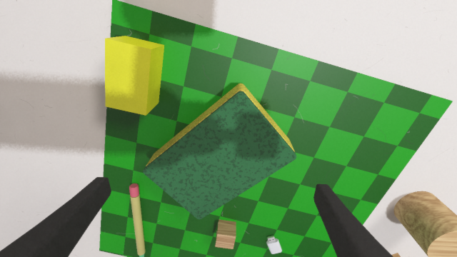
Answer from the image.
Work out how far the sponge at (221,154) is from the camera's viewpoint. Give it in inches. Number only.
=> 7.5
How far in front of the tool tip does the cube at (226,234) sit along the approach axis, ignoring sideways offset (inches)? Number only.
=> 3.1
The plug: nearer than 10 in to the end effector's fingertips?
=> Yes
